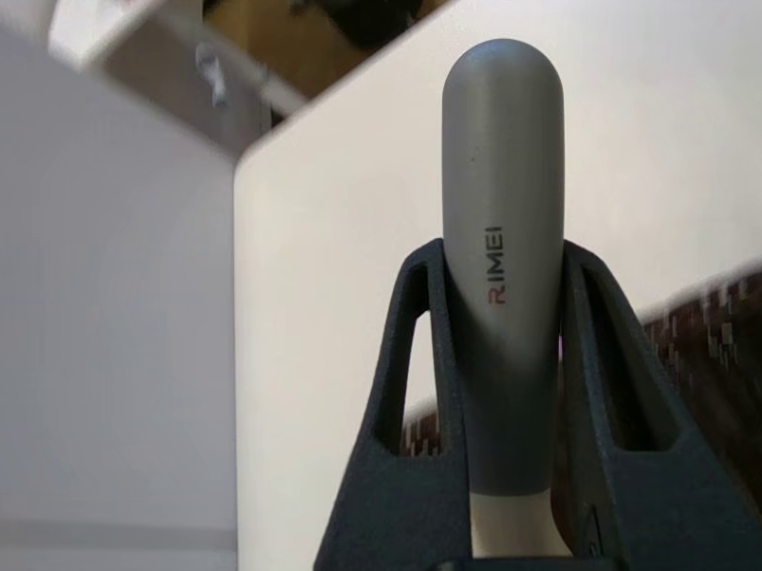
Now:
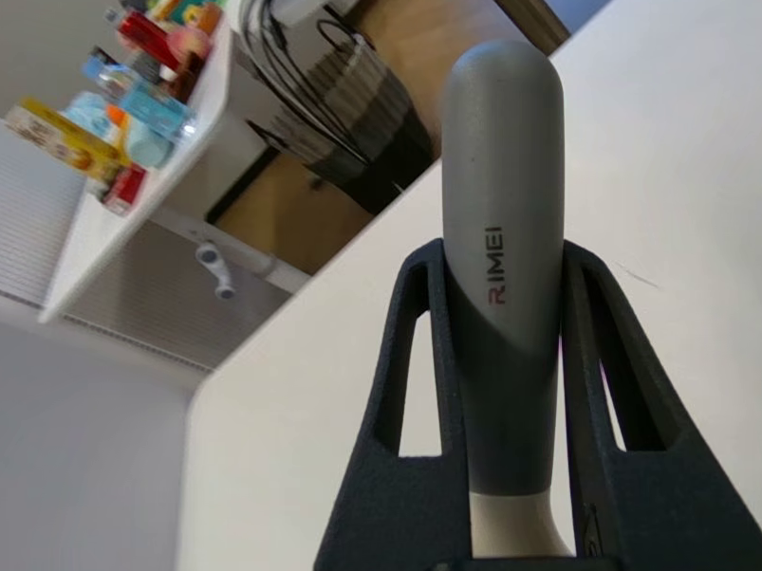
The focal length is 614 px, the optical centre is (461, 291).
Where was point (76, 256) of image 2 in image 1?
[68, 35]
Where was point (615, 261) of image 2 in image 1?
[632, 70]
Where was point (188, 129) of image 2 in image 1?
out of view
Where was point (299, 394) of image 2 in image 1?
[348, 164]
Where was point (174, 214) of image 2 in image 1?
[170, 13]
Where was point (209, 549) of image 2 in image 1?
[265, 279]
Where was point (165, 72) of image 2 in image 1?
out of view
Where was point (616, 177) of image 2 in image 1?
[641, 7]
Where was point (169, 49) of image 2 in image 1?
out of view
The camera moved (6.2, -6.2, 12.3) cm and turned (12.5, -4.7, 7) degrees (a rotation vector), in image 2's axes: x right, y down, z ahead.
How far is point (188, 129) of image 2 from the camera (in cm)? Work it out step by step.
Match in image 1: out of view, so can't triangulate
Depth: about 114.7 cm
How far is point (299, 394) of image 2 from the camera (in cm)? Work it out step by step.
Match in image 1: (348, 164)
Lens distortion: small
Corrected for the turn = (348, 164) rotated by (-12.5, 4.7, -7) degrees = (395, 311)
Parallax in x = 395 - 299 = 96 px
Pixels from centre = 395 - 461 = -66 px
Depth = (focal length * move right - pixels from centre * move ahead) / parallax = (614 * 6.2 - (-66) * 12.3) / 96 = (3806.8 - (-811.8)) / 96 = 4618.6 / 96 = 48.1 cm
